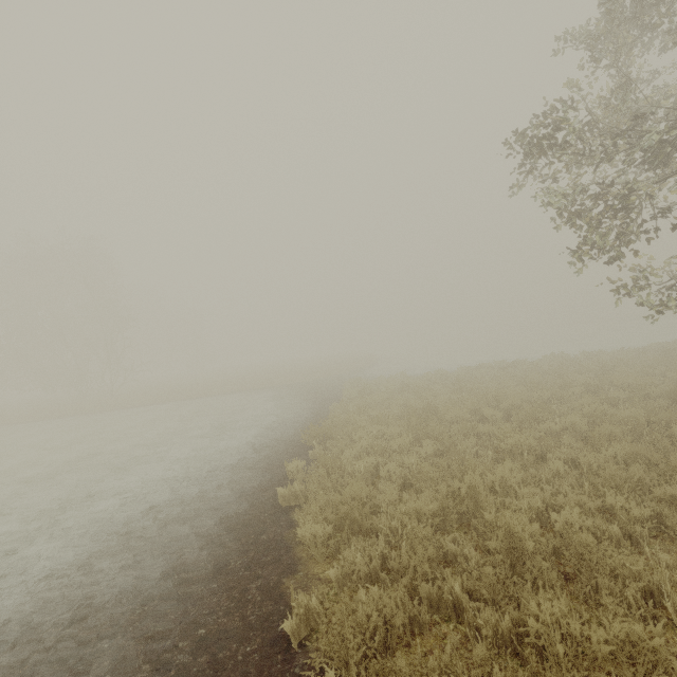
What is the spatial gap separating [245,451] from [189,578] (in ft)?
19.1

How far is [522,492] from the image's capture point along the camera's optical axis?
4.98 metres

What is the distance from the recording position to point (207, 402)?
2298 centimetres

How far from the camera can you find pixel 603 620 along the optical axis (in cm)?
281

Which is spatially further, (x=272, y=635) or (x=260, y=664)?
(x=272, y=635)

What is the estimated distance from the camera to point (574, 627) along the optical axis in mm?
2875

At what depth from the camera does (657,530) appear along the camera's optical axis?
441 cm

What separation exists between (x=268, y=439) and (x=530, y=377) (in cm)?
1052

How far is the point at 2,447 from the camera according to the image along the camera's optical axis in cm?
1691

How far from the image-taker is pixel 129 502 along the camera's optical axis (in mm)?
7730

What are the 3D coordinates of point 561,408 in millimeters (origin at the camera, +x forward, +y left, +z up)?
(9180, -6039, -1908)

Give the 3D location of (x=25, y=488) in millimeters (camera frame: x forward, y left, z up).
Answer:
(10055, 9285, -4446)

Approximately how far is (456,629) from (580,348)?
30638 millimetres

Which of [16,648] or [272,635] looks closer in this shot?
[272,635]

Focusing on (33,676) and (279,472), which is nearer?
(33,676)

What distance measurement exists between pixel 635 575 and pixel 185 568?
18.2 ft

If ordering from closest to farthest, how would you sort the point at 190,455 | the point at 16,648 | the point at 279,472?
1. the point at 16,648
2. the point at 279,472
3. the point at 190,455

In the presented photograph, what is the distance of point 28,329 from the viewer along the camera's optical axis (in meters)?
28.0

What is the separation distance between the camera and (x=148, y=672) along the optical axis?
3.36 metres

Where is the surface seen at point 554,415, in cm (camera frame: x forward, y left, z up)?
(907, -580, -205)

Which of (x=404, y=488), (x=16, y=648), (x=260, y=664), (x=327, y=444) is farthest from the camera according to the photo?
(x=327, y=444)
